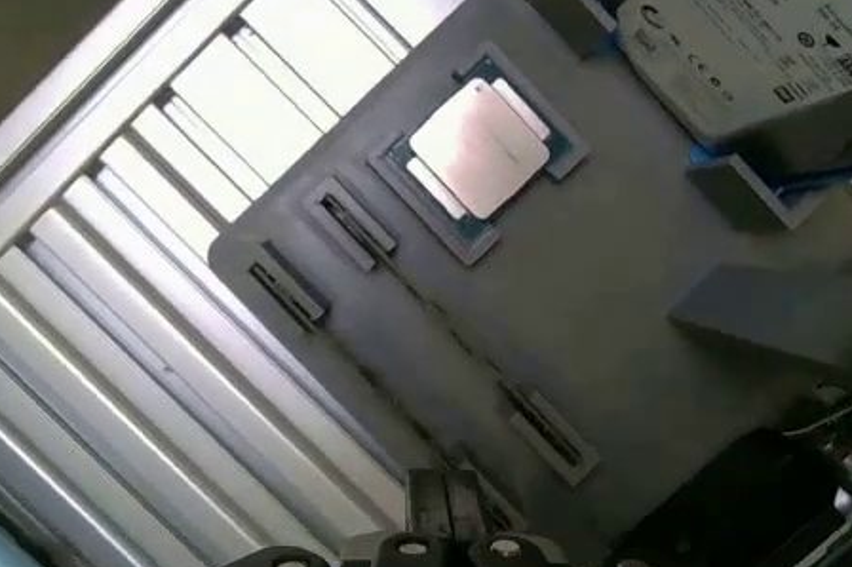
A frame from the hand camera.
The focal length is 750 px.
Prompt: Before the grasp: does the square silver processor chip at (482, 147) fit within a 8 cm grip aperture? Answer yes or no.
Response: Yes

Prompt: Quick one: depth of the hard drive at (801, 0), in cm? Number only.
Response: 18.7

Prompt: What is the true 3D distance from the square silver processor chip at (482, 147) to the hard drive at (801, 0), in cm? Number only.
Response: 11.7

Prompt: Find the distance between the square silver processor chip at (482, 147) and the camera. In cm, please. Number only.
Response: 27.8

